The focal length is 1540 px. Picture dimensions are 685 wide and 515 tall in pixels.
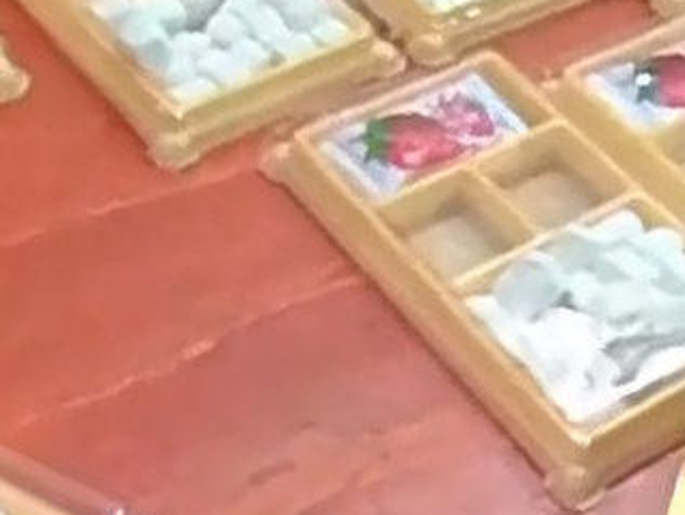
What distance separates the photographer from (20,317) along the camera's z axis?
0.392m

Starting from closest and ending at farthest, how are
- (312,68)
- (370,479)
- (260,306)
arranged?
(370,479) → (260,306) → (312,68)

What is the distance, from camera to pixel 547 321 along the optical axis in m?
0.374

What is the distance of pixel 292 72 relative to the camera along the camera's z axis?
17.20 inches

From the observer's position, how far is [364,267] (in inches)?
15.73

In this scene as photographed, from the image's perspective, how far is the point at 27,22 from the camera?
1.529ft

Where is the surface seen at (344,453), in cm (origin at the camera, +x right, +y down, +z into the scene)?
(0.1, 4.6, 36.2)

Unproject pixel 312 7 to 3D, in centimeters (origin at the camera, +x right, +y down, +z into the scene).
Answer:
(-0.9, -7.3, 45.7)

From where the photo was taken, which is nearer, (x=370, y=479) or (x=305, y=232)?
(x=370, y=479)

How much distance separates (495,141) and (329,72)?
0.055 meters

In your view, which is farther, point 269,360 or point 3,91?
point 3,91

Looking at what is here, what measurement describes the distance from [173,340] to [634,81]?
0.153m

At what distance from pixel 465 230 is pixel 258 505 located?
0.325ft

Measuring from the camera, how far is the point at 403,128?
16.52 inches

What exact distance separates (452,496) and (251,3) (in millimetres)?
174

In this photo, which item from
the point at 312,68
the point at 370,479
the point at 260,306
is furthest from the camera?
the point at 312,68

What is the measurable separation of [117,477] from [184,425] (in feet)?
0.066

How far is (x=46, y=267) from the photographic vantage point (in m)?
0.403

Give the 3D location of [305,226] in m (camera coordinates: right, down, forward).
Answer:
(-0.010, -0.008, 0.413)

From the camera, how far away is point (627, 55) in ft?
1.462

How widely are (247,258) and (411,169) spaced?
5.0 centimetres

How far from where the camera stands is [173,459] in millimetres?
364

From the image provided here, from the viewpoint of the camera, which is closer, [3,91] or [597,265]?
[597,265]
